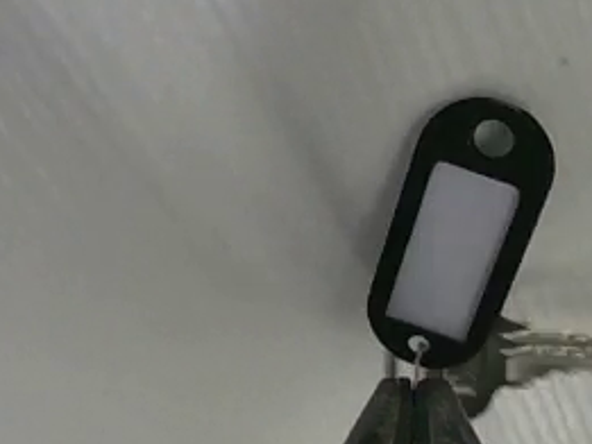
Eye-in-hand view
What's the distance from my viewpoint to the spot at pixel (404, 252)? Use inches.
Close to 5.6 inches.
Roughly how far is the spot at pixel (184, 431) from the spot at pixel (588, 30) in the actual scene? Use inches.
Around 4.4 inches.
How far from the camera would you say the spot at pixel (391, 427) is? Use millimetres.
Depth: 114 millimetres.
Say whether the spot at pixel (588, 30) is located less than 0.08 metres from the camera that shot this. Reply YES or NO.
NO
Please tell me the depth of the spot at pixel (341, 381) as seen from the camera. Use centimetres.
The spot at pixel (341, 381) sits about 17.0 centimetres away.
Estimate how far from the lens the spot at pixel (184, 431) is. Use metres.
The depth is 0.182 metres.
